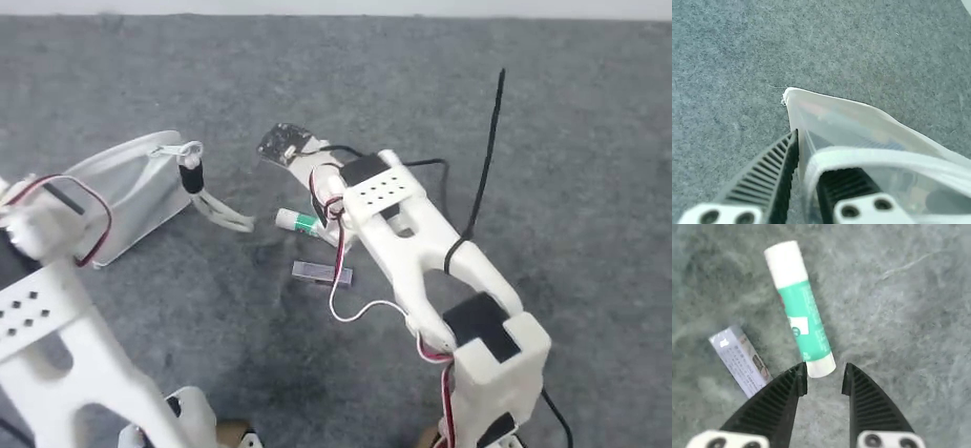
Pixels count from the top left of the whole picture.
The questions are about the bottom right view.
Q: Give me the depth of the small flat box at (742, 359). Give it in cm.
A: 13.2cm.
Q: Order the glue stick at (803, 313) and the surface at (871, 310) by distance to the camera: which is closest?
A: The glue stick at (803, 313).
Q: Does the surface at (773, 245) sit beyond the 9cm mark from the camera? Answer yes or no.
A: Yes.
Q: More than 20cm between the camera and the surface at (704, 272)? Answer yes or no.
A: No.
Q: How far does the camera sit from the surface at (771, 363)? Give it in cm.
A: 15.0cm.
